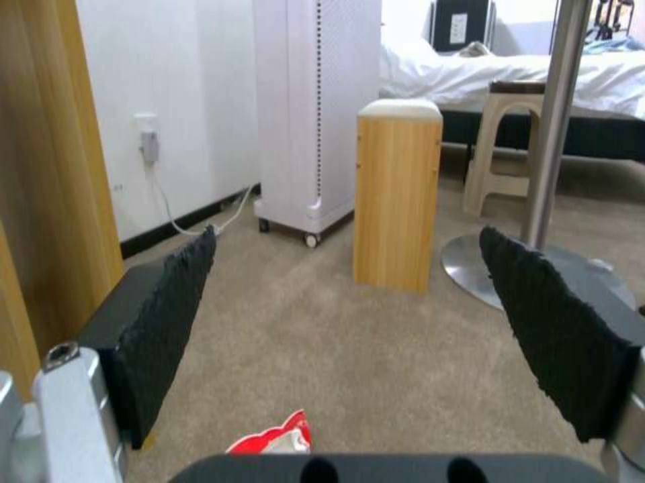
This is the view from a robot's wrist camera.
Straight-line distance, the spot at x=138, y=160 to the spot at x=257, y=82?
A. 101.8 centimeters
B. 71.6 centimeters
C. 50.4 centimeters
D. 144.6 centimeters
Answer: C
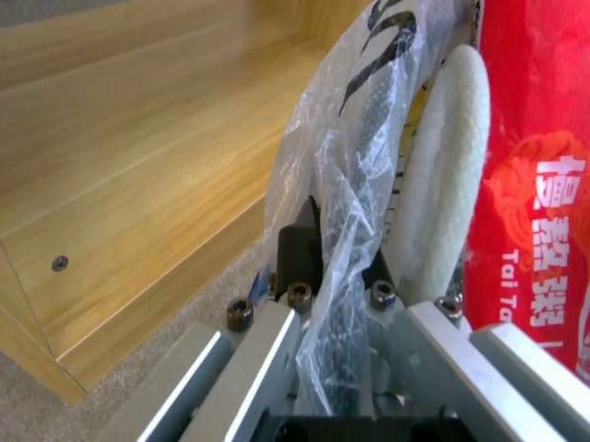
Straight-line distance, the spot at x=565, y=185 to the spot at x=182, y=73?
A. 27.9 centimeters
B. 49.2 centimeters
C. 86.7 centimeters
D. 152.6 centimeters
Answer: B
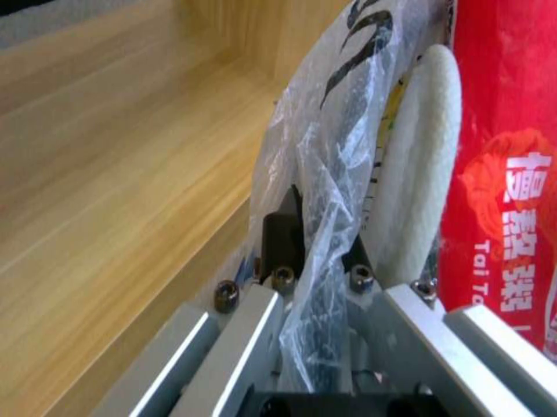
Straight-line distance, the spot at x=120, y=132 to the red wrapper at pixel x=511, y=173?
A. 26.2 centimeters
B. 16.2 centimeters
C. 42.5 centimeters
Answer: C
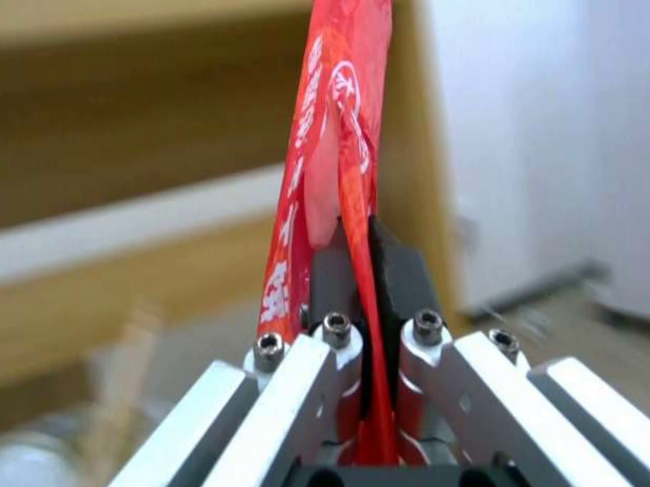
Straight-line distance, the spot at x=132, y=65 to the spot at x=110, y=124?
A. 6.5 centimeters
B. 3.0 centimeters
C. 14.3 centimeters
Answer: C
